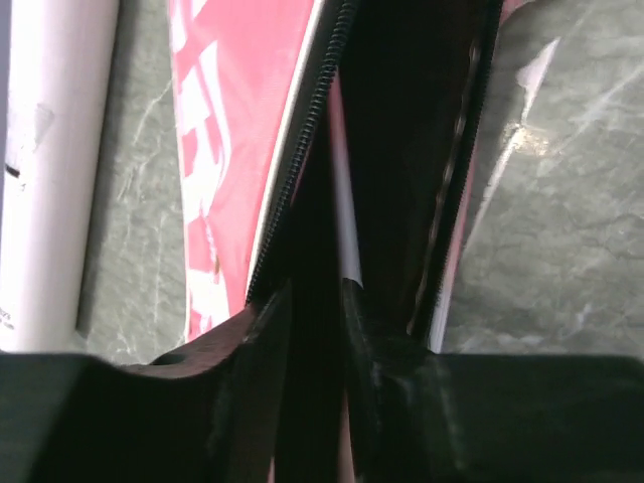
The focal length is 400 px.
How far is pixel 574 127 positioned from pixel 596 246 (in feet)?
0.16

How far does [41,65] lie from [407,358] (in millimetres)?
345

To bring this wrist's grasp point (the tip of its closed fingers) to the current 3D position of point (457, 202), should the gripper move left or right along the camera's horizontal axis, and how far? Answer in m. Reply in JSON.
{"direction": "right", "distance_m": 0.062}

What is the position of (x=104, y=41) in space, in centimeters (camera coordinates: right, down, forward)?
(-18.0, -15.8, 31.2)

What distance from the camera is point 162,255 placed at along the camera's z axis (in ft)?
1.05

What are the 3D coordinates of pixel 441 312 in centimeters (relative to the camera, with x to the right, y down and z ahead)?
(5.3, 3.5, 18.9)

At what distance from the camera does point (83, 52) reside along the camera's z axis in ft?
0.97

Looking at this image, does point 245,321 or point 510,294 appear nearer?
point 245,321

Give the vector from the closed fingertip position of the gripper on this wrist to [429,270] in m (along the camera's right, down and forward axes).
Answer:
(0.049, -0.005, 0.024)

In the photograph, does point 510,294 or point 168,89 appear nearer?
point 510,294

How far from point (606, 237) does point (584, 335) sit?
0.135 ft

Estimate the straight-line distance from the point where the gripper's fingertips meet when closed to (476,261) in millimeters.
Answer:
81

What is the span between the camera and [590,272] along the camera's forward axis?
158 millimetres

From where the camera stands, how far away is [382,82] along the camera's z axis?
0.18 meters

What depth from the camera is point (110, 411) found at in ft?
0.12

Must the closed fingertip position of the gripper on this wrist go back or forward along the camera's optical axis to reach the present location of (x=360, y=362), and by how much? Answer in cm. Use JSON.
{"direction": "back", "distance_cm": 7.5}

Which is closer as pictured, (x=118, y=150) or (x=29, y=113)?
(x=29, y=113)

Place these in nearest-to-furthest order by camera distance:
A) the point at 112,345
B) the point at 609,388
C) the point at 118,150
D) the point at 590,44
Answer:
the point at 609,388, the point at 590,44, the point at 118,150, the point at 112,345

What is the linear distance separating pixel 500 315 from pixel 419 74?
0.11 m

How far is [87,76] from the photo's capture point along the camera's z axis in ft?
1.00

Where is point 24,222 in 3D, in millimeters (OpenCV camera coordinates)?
(-258, -14, 331)

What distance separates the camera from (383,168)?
7.09 inches

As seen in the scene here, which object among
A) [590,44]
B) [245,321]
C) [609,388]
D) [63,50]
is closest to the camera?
[609,388]

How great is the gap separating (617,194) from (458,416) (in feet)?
0.52

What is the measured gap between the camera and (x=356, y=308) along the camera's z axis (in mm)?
112

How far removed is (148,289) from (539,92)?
0.32 meters

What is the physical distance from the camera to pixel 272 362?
108mm
